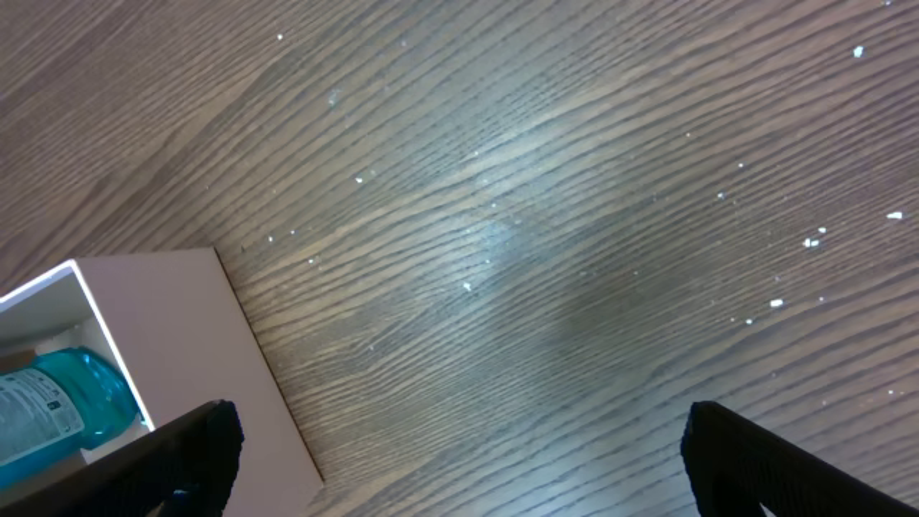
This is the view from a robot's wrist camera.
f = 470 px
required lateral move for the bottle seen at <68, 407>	Left
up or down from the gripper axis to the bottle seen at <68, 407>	Down
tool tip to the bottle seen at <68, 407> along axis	167 mm
